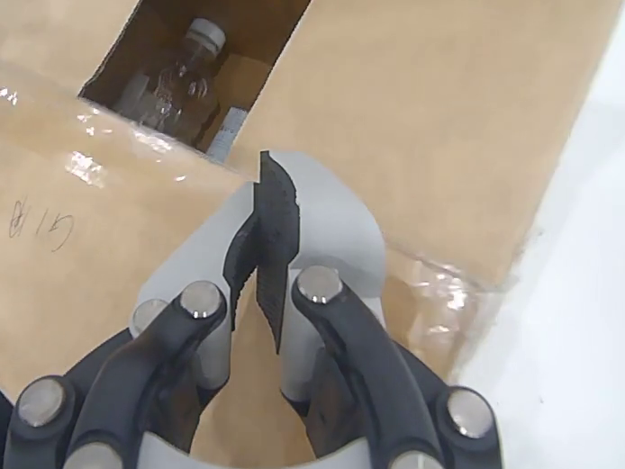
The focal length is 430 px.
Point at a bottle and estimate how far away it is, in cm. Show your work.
Pixel: (170, 97)
Edge pixels: (150, 59), (214, 94)
Size in pixels = sqrt((214 - 150)^2 + (94 - 59)^2) = 73 px
Real size: about 5.2 cm
Depth = focal length * real size / size in pixels = 430 * 5.2 / 73 = 30.6 cm
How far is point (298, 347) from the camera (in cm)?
8.5
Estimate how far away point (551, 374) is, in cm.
23.7
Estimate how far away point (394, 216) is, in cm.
14.0
